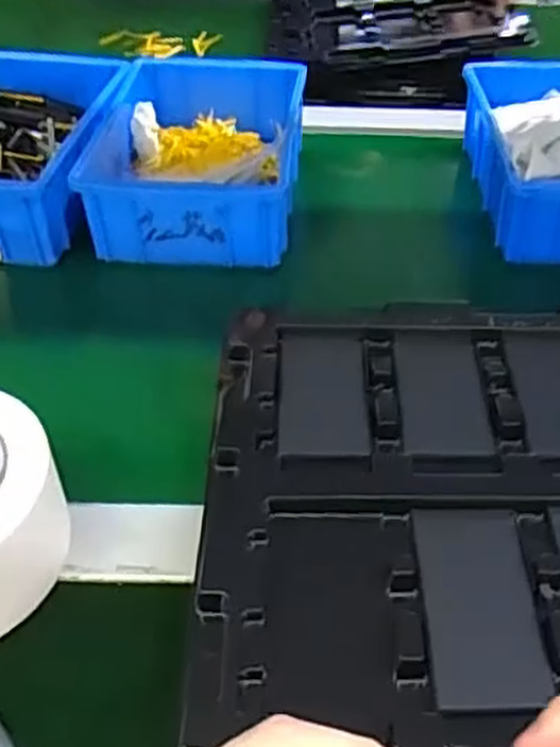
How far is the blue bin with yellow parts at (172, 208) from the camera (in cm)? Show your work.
Endpoints: (70, 171), (299, 171)
True span ~ 16.7 cm
Span in pixels = 299 - 70 = 229 px
Focal length ~ 810 px
Distance = focal length * true span / span in pixels = 810 * 16.7 / 229 = 59.1 cm
